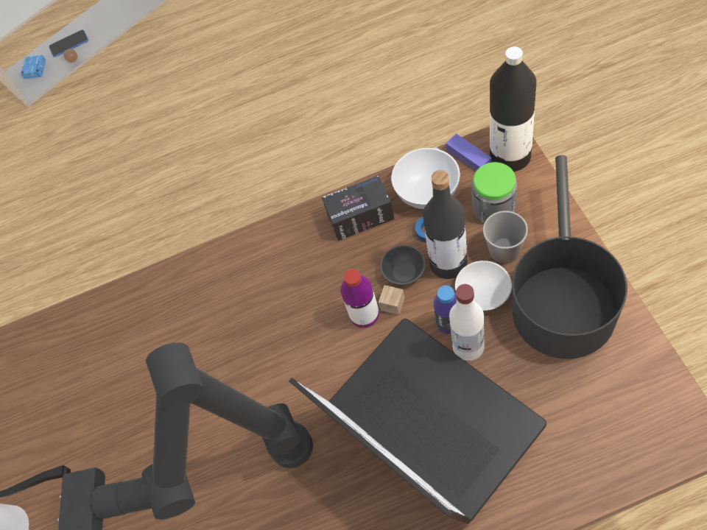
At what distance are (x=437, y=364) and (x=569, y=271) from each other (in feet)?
1.06

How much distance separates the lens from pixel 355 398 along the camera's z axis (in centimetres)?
146.8

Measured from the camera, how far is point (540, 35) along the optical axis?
2637mm

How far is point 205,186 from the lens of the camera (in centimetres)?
254.6

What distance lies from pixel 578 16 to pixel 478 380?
1688mm

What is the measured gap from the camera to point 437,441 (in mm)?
1406

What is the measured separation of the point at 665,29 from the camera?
2.57 m

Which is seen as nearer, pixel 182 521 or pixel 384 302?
pixel 182 521

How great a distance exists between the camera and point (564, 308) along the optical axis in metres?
1.50

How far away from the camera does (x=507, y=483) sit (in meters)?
1.36

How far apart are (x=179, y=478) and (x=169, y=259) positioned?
682 millimetres

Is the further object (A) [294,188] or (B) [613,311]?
(A) [294,188]

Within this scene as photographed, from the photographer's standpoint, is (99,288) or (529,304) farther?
(99,288)

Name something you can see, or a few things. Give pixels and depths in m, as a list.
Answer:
- block (467,152): 1.683 m
- bottle (359,299): 1.447 m

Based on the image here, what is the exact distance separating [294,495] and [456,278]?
0.52 metres

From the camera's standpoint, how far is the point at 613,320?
1.36 metres

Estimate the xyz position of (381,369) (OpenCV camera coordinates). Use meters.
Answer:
(0.053, 0.198, 1.489)

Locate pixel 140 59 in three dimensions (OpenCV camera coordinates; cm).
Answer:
(-78.4, -75.7, 287.7)
